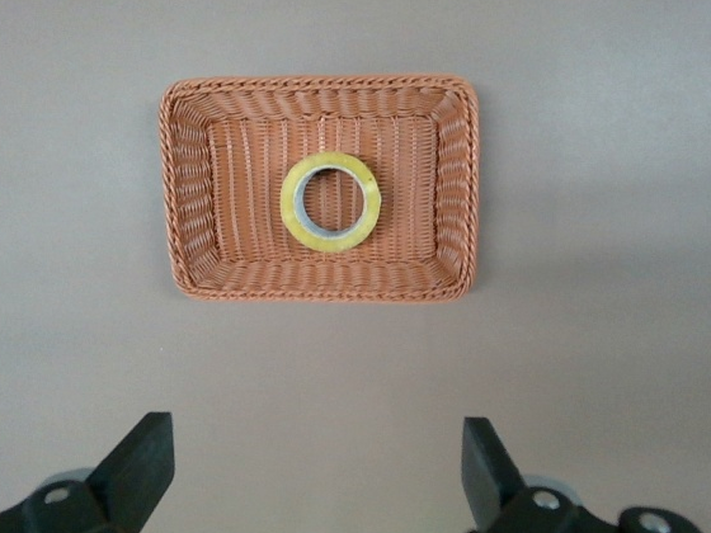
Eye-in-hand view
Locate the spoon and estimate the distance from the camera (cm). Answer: No spoon in view.
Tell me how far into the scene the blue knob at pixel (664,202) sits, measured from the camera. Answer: Not in frame.
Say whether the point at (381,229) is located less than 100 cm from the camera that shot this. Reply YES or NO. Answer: YES.
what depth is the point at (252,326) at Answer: About 63.4 cm.
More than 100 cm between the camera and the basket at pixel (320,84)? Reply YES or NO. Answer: NO.
